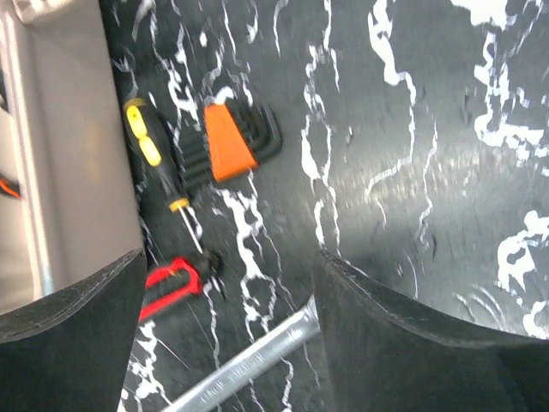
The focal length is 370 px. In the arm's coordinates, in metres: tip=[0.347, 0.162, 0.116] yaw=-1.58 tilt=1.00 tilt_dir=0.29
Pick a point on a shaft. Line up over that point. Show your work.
Shaft: pixel (273, 347)
Going straight down, the gripper lands at: (294, 247)
Gap right in the picture ~ -0.015 m
Gap up in the picture ~ -0.067 m
Picture right, in the arm's axes = (cos(yaw), sin(yaw)) = (cos(-1.58), sin(-1.58)) = (-0.009, -1.000)
Picture up, in the arm's axes = (-sin(yaw), cos(yaw)) = (1.000, -0.009)
Move = gap right * picture right + gap up * picture up = -0.015 * (-0.009, -1.000) + (-0.067) * (1.000, -0.009) = (-0.067, 0.016) m
Target = tip + move = (0.347, 0.162) + (-0.067, 0.016) = (0.280, 0.178) m
Distance to move = sqrt((-0.067)**2 + 0.016**2) = 0.069 m
Lined up before the move (within 0.02 m)? 0.069 >= 0.02, so no
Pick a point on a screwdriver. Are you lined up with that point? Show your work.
Screwdriver: pixel (149, 141)
Going straight down, the gripper lands at: (294, 247)
Gap right in the picture ~ -0.096 m
Gap up in the picture ~ 0.074 m
Picture right, in the arm's axes = (cos(yaw), sin(yaw)) = (cos(-1.58), sin(-1.58)) = (-0.009, -1.000)
Picture up, in the arm's axes = (-sin(yaw), cos(yaw)) = (1.000, -0.009)
Move = gap right * picture right + gap up * picture up = -0.096 * (-0.009, -1.000) + 0.074 * (1.000, -0.009) = (0.075, 0.095) m
Target = tip + move = (0.347, 0.162) + (0.075, 0.095) = (0.422, 0.257) m
Distance to move = sqrt(0.075**2 + 0.095**2) = 0.121 m
Lined up (within 0.02 m)? 0.121 >= 0.02, so no
